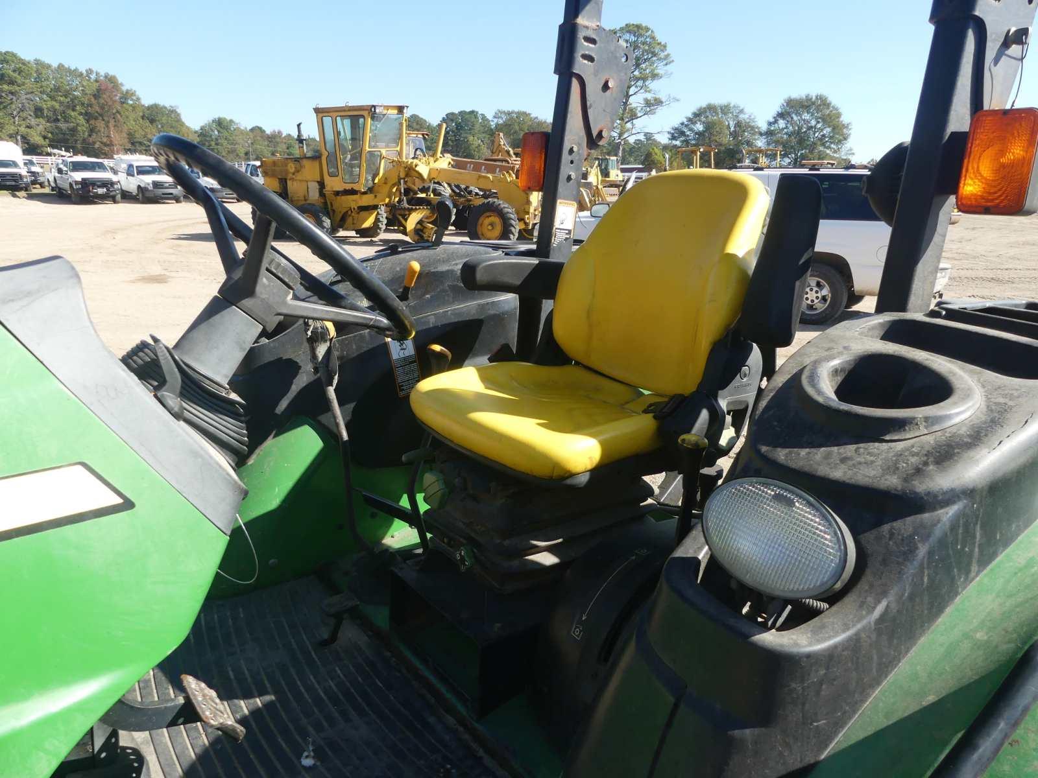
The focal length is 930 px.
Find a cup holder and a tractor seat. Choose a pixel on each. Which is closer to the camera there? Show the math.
Cup holder: at (887, 394), depth ≈ 103.1 cm
Tractor seat: at (614, 332), depth ≈ 169.1 cm
Comparison: 103.1 < 169.1
Closer: cup holder
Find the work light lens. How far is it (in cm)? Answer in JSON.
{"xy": [778, 539], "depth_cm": 82.9}
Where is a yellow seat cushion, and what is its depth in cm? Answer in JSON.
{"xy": [538, 416], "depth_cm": 145.8}
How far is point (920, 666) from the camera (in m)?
0.843
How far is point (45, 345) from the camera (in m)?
0.961
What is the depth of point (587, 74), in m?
1.878
